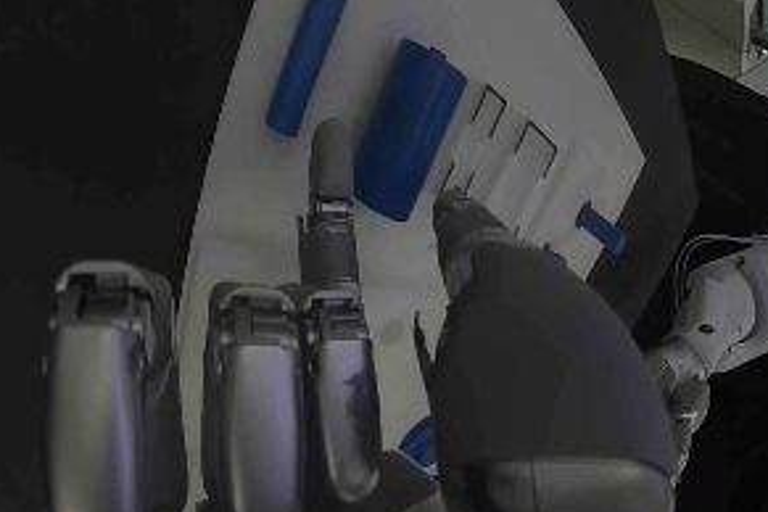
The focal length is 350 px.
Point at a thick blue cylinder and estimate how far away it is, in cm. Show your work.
Location: (413, 112)
Edges: (373, 118), (439, 145)
Span in the image = √((439 - 373)² + (145 - 118)²) = 71 px
True span ≈ 3.0 cm
Depth = focal length · true span / span in the image = 350 · 3.0 / 71 = 14.8 cm
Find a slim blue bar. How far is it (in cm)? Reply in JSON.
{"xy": [325, 1], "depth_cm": 12.1}
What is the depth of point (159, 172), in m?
0.132
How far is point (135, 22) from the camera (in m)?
0.106
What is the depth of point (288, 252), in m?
0.176
